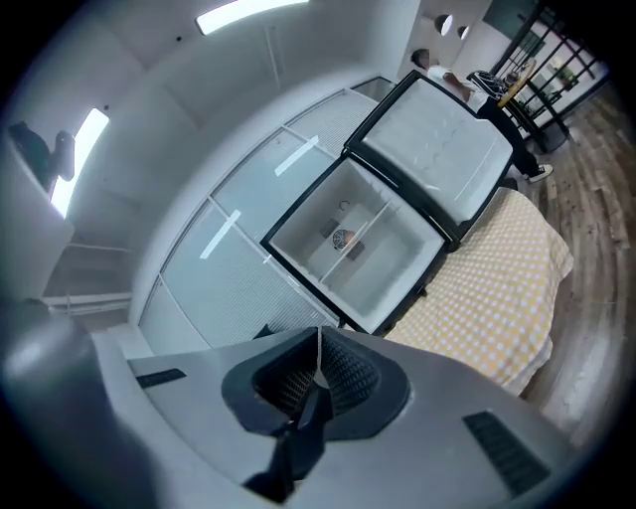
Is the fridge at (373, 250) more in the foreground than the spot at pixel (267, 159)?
yes
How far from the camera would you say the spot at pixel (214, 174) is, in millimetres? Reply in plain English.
The spot at pixel (214, 174) lies at roughly 1311mm from the camera.
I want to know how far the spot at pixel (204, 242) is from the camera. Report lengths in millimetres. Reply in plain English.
The spot at pixel (204, 242) appears at a camera distance of 1264mm.
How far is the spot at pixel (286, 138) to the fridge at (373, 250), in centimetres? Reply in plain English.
Going straight from the spot at pixel (286, 138) to the fridge at (373, 250) covers 151.5cm.
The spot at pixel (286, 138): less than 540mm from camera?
no
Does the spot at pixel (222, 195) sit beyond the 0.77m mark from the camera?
yes
